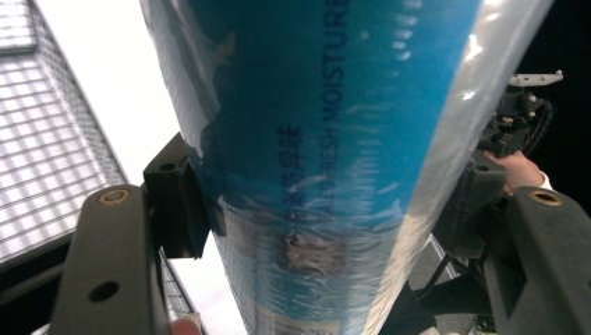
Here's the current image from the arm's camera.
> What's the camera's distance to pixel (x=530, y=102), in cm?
approx. 38 cm
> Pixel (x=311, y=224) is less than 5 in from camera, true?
yes
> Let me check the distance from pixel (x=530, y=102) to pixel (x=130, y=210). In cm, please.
approx. 46 cm
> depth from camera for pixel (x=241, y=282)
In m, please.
approx. 0.09 m
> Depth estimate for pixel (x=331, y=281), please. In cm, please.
approx. 8 cm
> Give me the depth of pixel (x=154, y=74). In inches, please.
approx. 13 in
